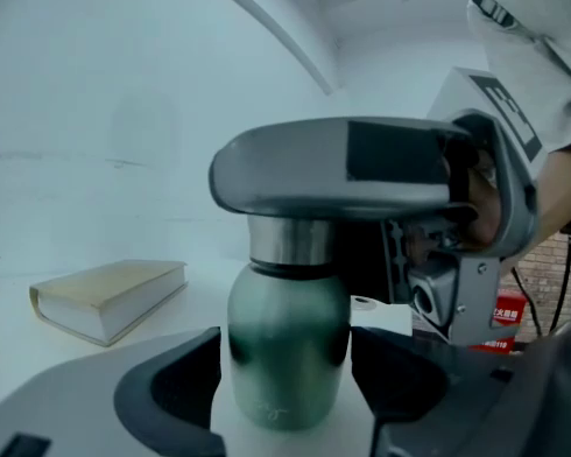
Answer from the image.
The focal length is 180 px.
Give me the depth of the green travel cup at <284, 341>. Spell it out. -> six centimetres
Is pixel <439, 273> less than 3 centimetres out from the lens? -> no
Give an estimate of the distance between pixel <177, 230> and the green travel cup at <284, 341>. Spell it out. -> fifty-six centimetres
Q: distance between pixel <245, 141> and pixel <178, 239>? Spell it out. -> fifty-seven centimetres
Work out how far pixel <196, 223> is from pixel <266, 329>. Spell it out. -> fifty-eight centimetres
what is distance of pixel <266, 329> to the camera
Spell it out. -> six centimetres
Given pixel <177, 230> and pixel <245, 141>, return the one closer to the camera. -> pixel <245, 141>
